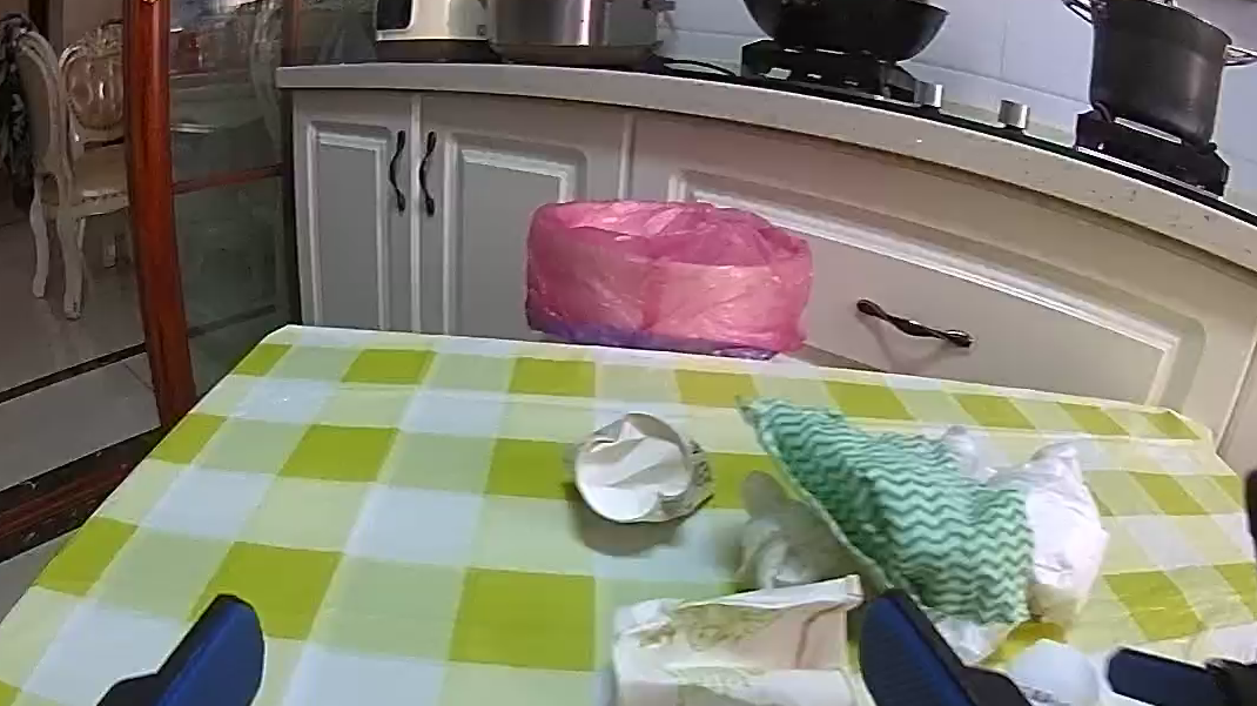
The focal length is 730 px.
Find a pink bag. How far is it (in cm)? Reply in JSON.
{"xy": [613, 274], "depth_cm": 52.5}
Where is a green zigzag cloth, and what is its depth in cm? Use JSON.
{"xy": [933, 535], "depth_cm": 23.8}
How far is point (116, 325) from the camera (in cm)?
205.3
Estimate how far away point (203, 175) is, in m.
1.298
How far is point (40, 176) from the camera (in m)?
2.003
